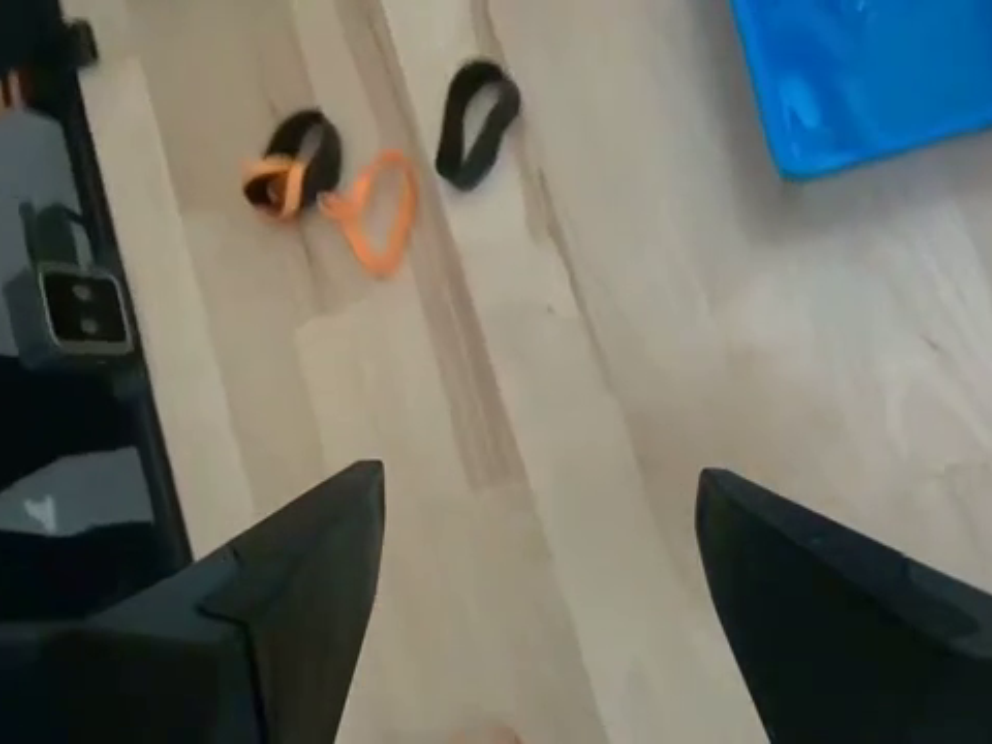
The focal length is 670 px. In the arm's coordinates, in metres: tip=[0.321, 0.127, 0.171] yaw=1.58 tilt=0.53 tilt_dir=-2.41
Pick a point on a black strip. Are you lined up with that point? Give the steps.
Black strip: at (461, 166)
Going straight down, the gripper lands at: (667, 435)
Gap right in the picture ≈ -0.083 m
Gap up in the picture ≈ 0.115 m
Picture right, in the arm's axes = (cos(yaw), sin(yaw)) = (cos(1.58), sin(1.58)) = (-0.009, 1.000)
Picture up, in the arm's axes = (-sin(yaw), cos(yaw)) = (-1.000, -0.009)
Move = gap right × picture right + gap up × picture up = -0.083 × (-0.009, 1.000) + 0.115 × (-1.000, -0.009) = (-0.114, -0.084) m
Goal = tip + move = (0.321, 0.127) + (-0.114, -0.084) = (0.207, 0.043) m
Distance to move = √((-0.114)² + (-0.084)²) = 0.142 m
Lined up (within 0.02 m)? 0.142 ≥ 0.02, so no
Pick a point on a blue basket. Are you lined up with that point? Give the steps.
Blue basket: at (883, 73)
Going straight down, the gripper lands at: (667, 435)
Gap right in the picture ≈ 0.080 m
Gap up in the picture ≈ 0.137 m
Picture right, in the arm's axes = (cos(yaw), sin(yaw)) = (cos(1.58), sin(1.58)) = (-0.009, 1.000)
Picture up, in the arm's axes = (-sin(yaw), cos(yaw)) = (-1.000, -0.009)
Move = gap right × picture right + gap up × picture up = 0.080 × (-0.009, 1.000) + 0.137 × (-1.000, -0.009) = (-0.138, 0.079) m
Goal = tip + move = (0.321, 0.127) + (-0.138, 0.079) = (0.183, 0.206) m
Distance to move = √((-0.138)² + 0.079²) = 0.159 m
Lined up (within 0.02 m)? 0.159 ≥ 0.02, so no
